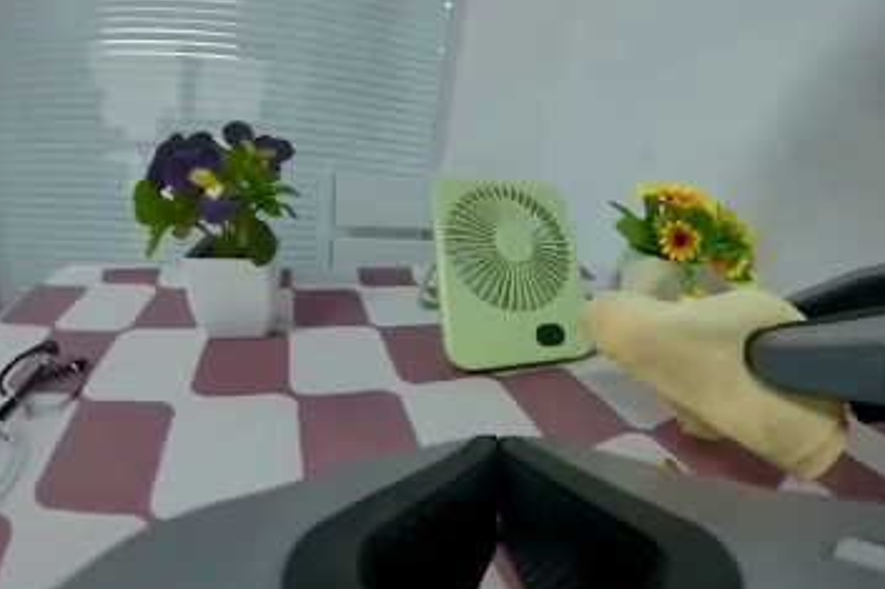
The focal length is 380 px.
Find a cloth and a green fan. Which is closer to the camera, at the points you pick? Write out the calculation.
Cloth: pixel (723, 359), depth ≈ 16.2 cm
Green fan: pixel (507, 274), depth ≈ 29.6 cm
Depths: 16.2 < 29.6
Closer: cloth
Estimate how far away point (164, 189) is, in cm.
19.9
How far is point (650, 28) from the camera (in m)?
0.603
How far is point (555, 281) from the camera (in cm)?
31.6
